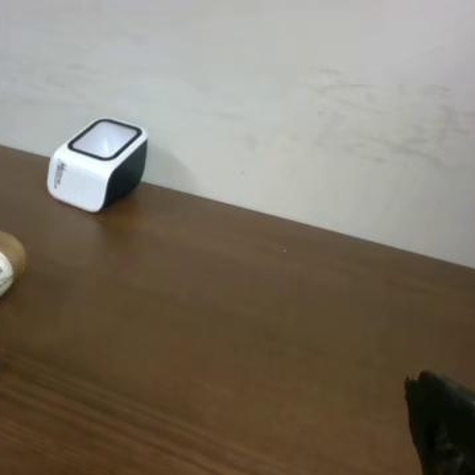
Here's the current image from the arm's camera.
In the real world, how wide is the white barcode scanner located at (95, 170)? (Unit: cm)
11.8cm
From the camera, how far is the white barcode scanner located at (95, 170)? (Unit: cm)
52.6cm
